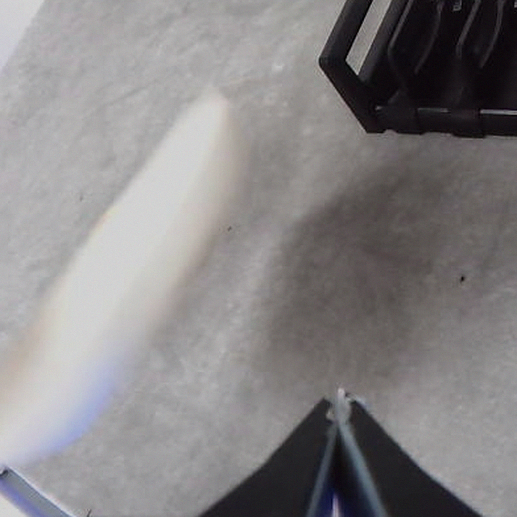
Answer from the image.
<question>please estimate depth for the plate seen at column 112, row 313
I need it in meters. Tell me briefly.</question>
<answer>Approximately 0.290 m.</answer>
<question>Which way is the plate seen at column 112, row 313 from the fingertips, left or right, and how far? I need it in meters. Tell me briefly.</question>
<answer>0.113 m to the left to line up with the plate seen at column 112, row 313.</answer>
